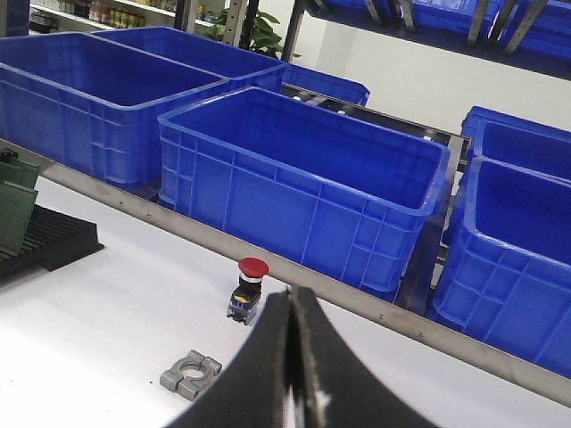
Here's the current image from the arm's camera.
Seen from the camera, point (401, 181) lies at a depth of 859 millimetres.
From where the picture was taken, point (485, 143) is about 1062 millimetres away.
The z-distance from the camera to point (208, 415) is 64 millimetres.
